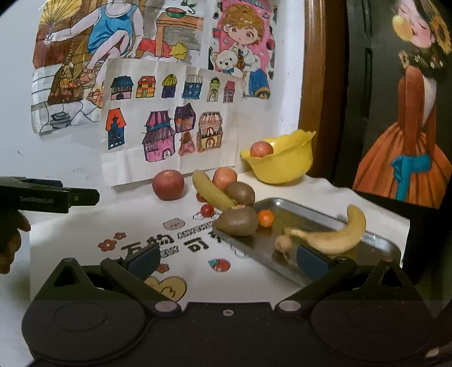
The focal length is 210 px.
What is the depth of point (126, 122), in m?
0.369
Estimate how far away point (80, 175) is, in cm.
33.9
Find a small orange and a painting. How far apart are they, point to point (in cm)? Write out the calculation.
Small orange: at (265, 217), depth ≈ 36.4 cm
Painting: at (405, 165), depth ≈ 69.0 cm
Offset in the image plane ≈ 74.8 cm
Depth offset = 69.0 - 36.4 = 32.6 cm
Straight-line distance = √(offset in the image plane² + depth offset²) = √(74.8² + 32.6²) = 81.6 cm
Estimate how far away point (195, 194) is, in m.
0.475
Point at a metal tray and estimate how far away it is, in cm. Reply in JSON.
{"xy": [258, 244], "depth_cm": 32.8}
